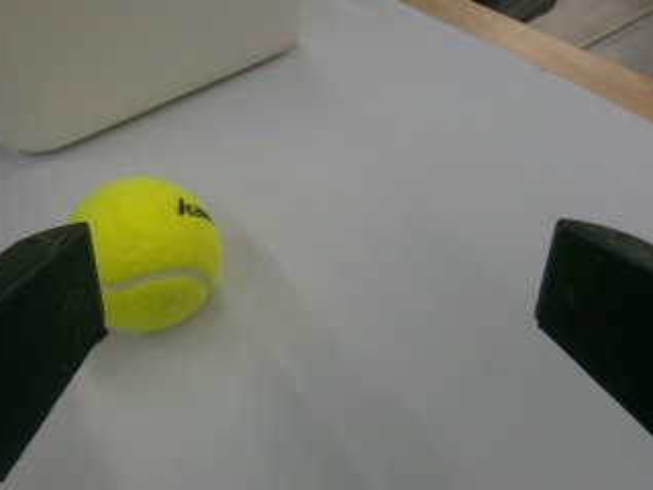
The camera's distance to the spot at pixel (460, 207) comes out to 0.267 m.
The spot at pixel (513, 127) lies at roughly 0.317 m from the camera.
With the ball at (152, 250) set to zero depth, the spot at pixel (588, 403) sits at 0.039 m.
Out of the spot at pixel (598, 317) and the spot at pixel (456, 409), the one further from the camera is the spot at pixel (456, 409).
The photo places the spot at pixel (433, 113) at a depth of 0.322 m.
